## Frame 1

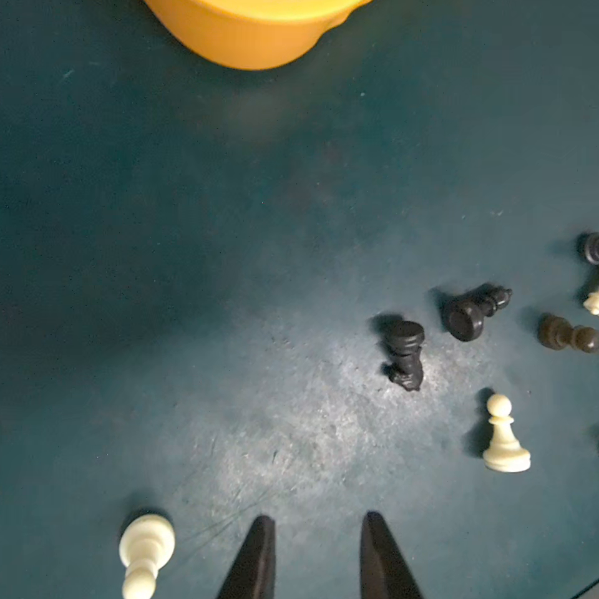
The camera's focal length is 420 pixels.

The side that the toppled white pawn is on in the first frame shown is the left.
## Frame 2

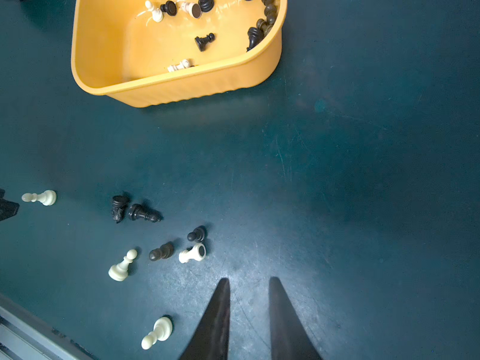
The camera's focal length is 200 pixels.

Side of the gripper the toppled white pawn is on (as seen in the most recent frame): left
